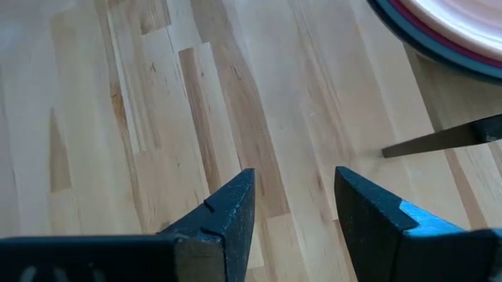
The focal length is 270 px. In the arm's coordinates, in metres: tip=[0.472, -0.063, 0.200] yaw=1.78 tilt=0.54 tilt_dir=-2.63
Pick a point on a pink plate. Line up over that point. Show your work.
Pink plate: at (478, 12)
Going straight down, the gripper lands at: (310, 177)
Offset right in the picture ≈ 0.087 m
Offset up in the picture ≈ 0.080 m
Picture right, in the arm's axes = (cos(yaw), sin(yaw)) = (cos(1.78), sin(1.78)) = (-0.208, 0.978)
Picture up, in the arm's axes = (-sin(yaw), cos(yaw)) = (-0.978, -0.208)
Move = offset right · picture right + offset up · picture up = 0.087 · (-0.208, 0.978) + 0.080 · (-0.978, -0.208) = (-0.096, 0.068) m
Goal = tip + move = (0.472, -0.063) + (-0.096, 0.068) = (0.376, 0.005) m
Distance to move = √((-0.096)² + 0.068²) = 0.118 m
Lined up before the move (within 0.02 m)? 0.118 ≥ 0.02, so no
